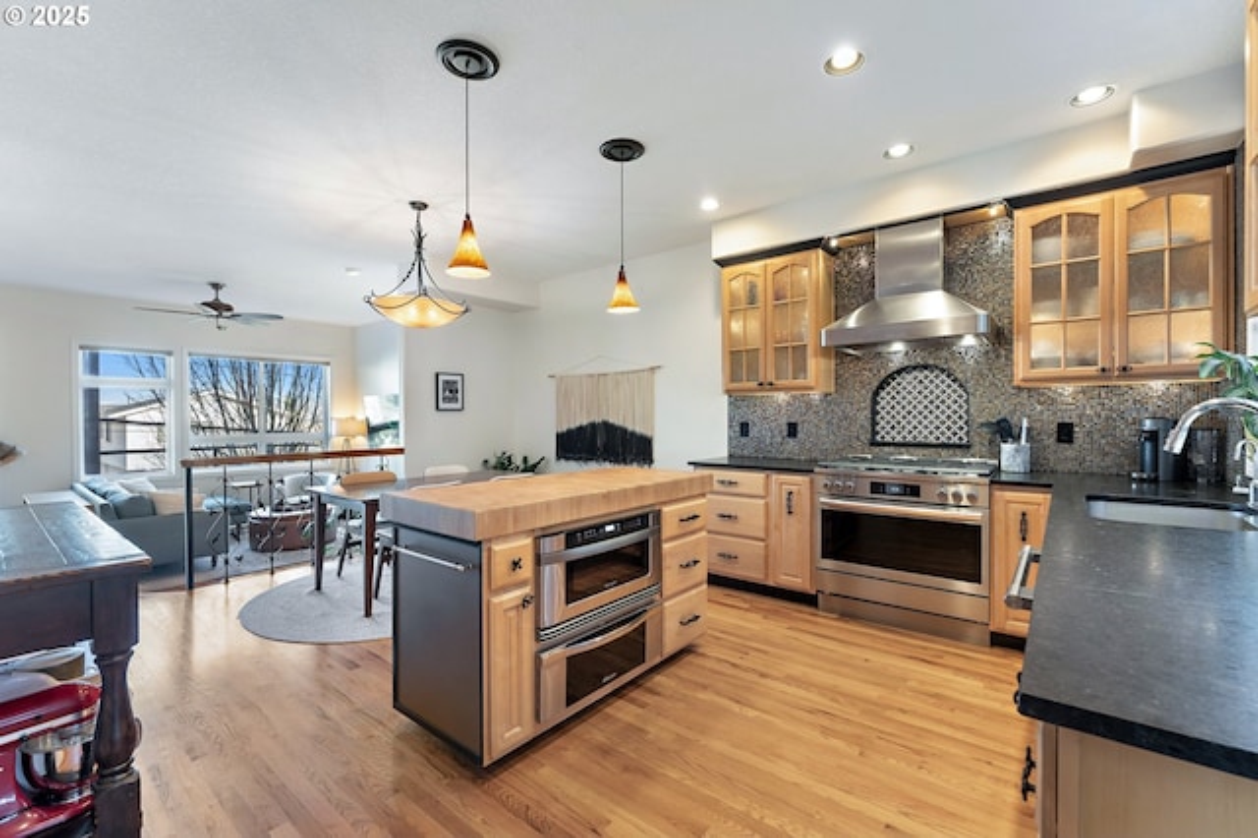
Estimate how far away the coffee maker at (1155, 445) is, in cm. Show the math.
Opposite edges: (1160, 417), (1160, 481)
True span ≈ 32.7 cm
Span in pixels = 481 − 417 = 64 px
Focal length ≈ 550 px
Depth = focal length × true span / span in pixels = 550 × 32.7 / 64 = 281.0 cm
